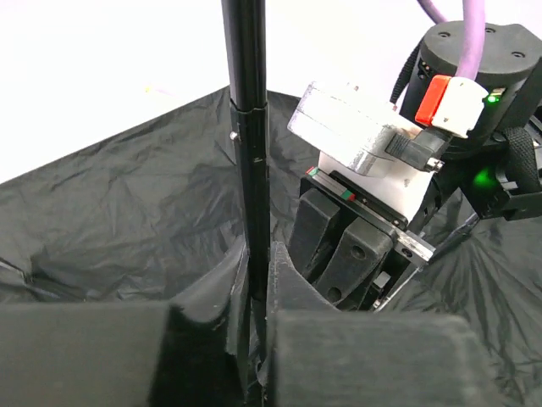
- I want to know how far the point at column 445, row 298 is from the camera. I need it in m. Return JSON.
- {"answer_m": 0.406}
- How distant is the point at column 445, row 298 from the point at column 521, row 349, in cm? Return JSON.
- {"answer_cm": 9.0}
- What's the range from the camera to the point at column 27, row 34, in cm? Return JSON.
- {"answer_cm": 50.6}
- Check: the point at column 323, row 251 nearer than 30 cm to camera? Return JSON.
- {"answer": true}
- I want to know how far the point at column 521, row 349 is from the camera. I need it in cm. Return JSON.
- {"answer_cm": 36.7}
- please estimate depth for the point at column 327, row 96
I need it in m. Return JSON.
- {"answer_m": 0.134}
